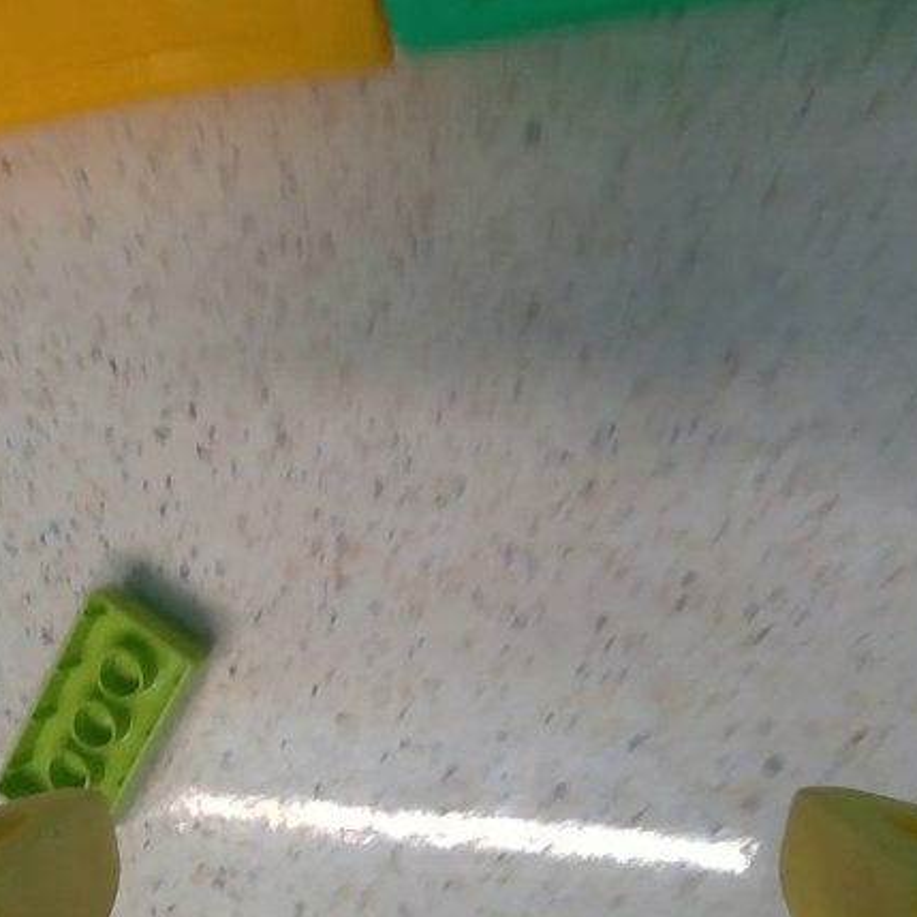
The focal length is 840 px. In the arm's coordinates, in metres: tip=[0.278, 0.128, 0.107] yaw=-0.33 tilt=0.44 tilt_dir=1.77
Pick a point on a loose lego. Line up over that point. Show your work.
Loose lego: pixel (101, 700)
Going straight down, the gripper lands at: (548, 638)
Offset right in the picture ≈ -0.109 m
Offset up in the picture ≈ -0.017 m
Picture right, in the arm's axes = (cos(yaw), sin(yaw)) = (cos(-0.33), sin(-0.33)) = (0.946, -0.324)
Picture up, in the arm's axes = (-sin(yaw), cos(yaw)) = (0.324, 0.946)
Move = offset right · picture right + offset up · picture up = -0.109 · (0.946, -0.324) + (-0.017) · (0.324, 0.946) = (-0.109, 0.019) m
Target = tip + move = (0.278, 0.128) + (-0.109, 0.019) = (0.169, 0.147) m
Distance to move = √((-0.109)² + 0.019²) = 0.111 m
Lined up before moving (within 0.02 m)? 0.111 ≥ 0.02, so no
